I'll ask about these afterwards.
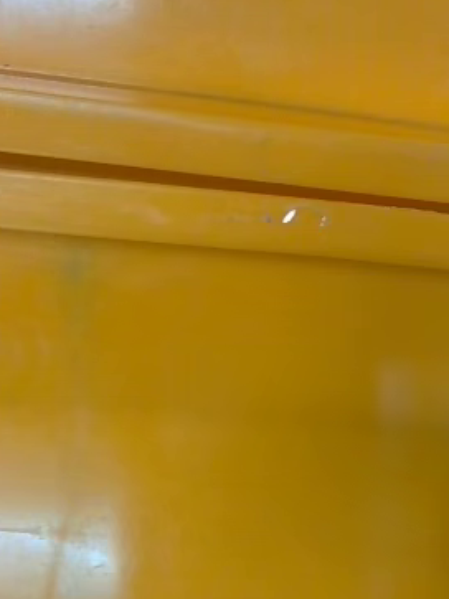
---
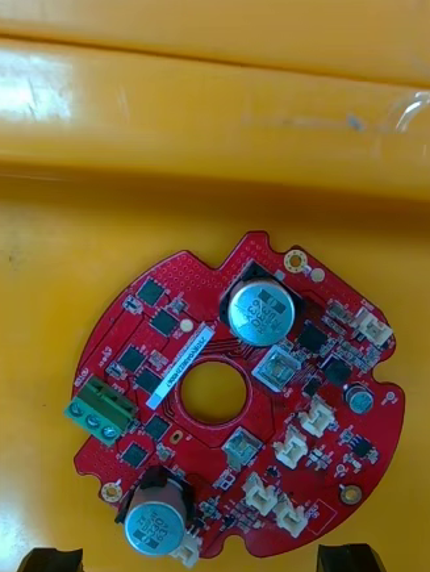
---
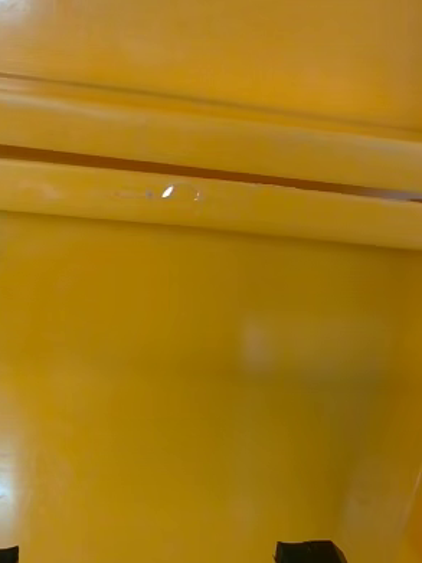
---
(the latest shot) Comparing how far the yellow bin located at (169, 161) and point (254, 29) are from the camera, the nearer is the yellow bin located at (169, 161).
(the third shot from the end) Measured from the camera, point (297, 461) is 10.2 inches away.
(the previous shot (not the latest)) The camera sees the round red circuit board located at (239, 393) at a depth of 5.8 inches.
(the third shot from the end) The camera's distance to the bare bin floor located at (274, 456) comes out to 10.2 inches.
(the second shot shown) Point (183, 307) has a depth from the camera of 5.4 inches.
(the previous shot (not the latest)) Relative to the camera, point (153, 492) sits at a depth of 5.4 inches.
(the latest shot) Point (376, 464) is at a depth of 11.5 inches.
